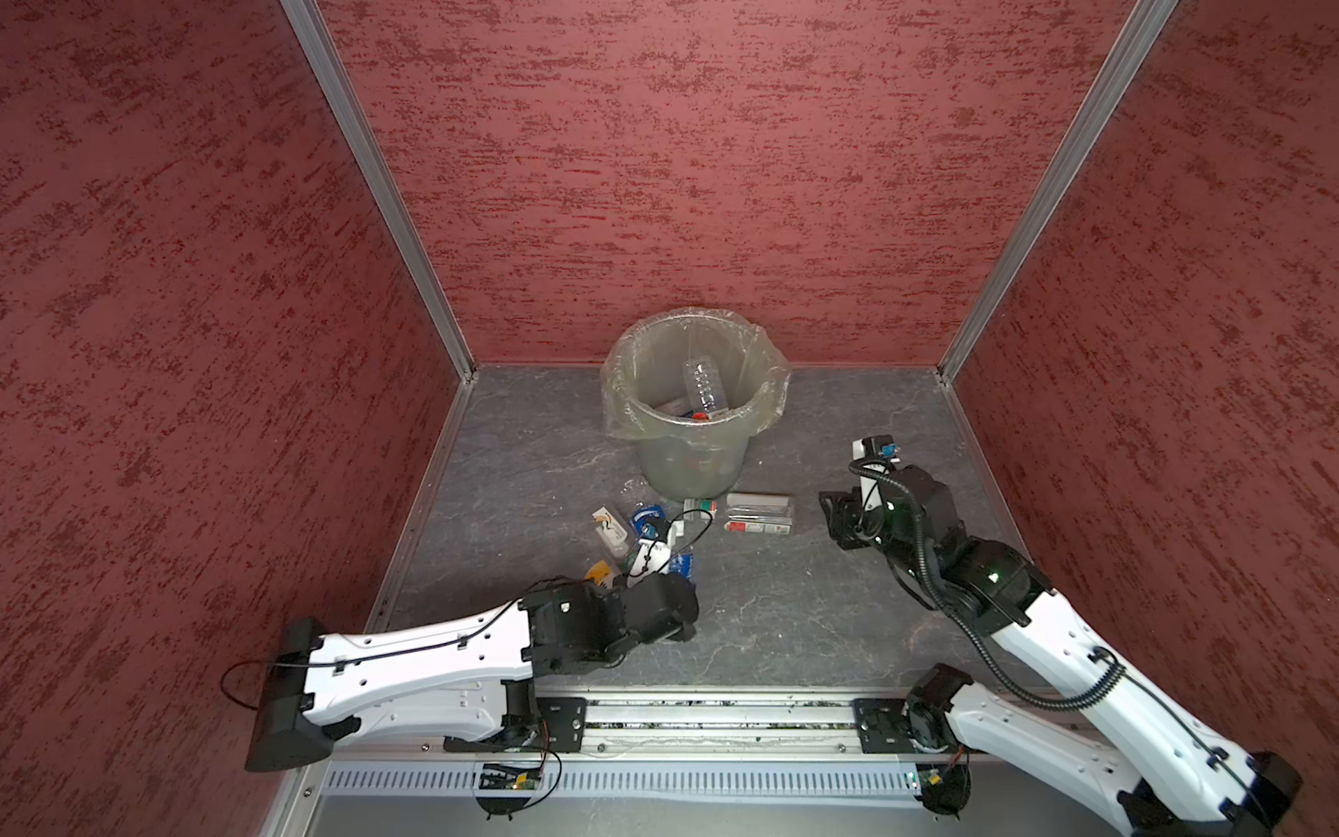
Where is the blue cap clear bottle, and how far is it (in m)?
(703, 376), 0.999 m
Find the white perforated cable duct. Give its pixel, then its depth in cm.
(570, 786), 71.6 cm
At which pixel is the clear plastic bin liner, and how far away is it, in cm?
(723, 382), 98.2 cm
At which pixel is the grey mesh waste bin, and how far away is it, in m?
(724, 382), 0.982 m
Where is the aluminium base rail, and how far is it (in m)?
(634, 730), 0.765 m
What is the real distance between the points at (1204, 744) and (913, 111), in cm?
86.0
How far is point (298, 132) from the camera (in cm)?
73.7
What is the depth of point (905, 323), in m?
1.168
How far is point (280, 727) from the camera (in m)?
0.397
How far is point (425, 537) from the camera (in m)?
0.966
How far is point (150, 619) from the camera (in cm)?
53.6
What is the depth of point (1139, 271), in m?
0.751
